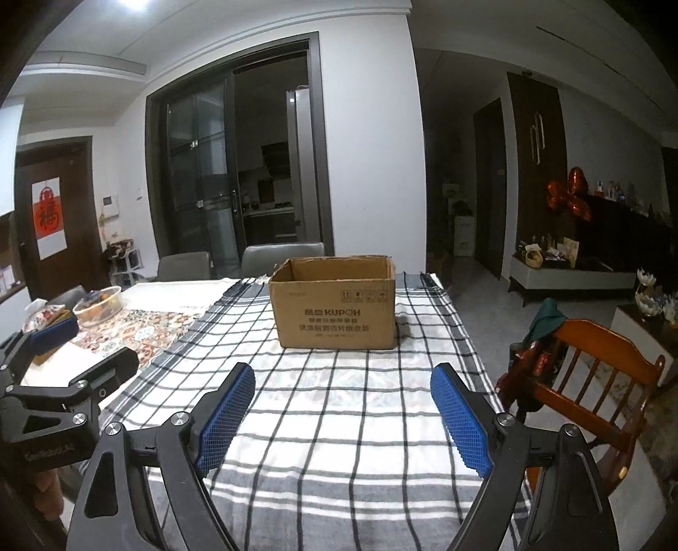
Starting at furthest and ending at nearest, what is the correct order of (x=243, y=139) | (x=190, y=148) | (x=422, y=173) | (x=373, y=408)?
(x=243, y=139) > (x=190, y=148) > (x=422, y=173) > (x=373, y=408)

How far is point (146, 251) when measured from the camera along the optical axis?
185.6cm

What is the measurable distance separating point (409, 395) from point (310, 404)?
0.512 feet

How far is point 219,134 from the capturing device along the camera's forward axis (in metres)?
1.52

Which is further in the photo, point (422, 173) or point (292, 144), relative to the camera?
point (292, 144)

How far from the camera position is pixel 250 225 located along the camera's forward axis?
11.999 feet

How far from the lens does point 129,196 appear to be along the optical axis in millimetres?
1659

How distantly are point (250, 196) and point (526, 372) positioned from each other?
419.9 centimetres

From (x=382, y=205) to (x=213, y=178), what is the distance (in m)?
1.27

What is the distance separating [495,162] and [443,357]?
2954 millimetres

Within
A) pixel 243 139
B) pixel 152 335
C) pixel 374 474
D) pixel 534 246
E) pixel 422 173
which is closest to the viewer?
pixel 374 474

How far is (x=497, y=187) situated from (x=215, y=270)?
10.046 ft

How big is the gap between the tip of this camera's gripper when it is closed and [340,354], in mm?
379

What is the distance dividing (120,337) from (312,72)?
1.73 meters

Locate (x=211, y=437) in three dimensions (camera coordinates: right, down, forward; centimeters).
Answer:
(-4.6, 5.1, 7.3)

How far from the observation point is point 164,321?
0.67 meters

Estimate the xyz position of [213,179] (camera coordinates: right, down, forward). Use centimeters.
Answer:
(-98.0, -84.7, 167.0)

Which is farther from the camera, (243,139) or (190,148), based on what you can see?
(243,139)

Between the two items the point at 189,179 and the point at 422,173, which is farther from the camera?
the point at 189,179

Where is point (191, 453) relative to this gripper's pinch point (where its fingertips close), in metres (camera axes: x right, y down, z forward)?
(-0.051, 0.017, -0.066)

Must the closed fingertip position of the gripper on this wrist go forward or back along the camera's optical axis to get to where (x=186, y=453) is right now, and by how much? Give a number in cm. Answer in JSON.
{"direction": "back", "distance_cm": 7.0}

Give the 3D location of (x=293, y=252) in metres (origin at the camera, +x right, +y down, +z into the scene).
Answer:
(-0.193, -0.153, 0.991)

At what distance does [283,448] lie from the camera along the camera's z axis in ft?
0.99

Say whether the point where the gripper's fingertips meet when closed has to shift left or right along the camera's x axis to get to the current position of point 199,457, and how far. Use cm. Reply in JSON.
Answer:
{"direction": "left", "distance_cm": 4.8}

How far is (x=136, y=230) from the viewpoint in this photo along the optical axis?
1780 millimetres

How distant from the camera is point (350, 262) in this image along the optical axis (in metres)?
0.58

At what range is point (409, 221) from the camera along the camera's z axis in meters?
1.54
